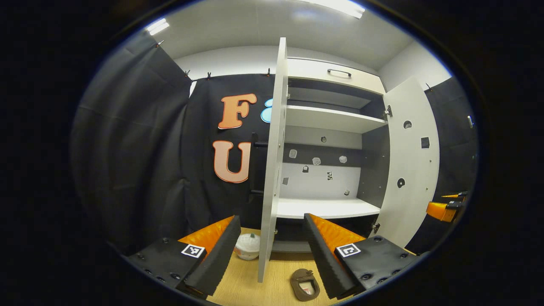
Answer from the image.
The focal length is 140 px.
The camera is separated from the spot at (220, 76) by 107 centimetres.
The distance separating the spot at (349, 152) and the spot at (273, 143) is roughly 69 centimetres.
Depth-wise, the spot at (349, 152) exceeds the spot at (273, 143) by 49 centimetres.
distance from the spot at (295, 128) to the spot at (285, 187) is roughly 39 centimetres
From where the picture was taken, the spot at (295, 128) is about 77 centimetres away.
In this image, the depth of the spot at (303, 134) is roughly 77 centimetres.
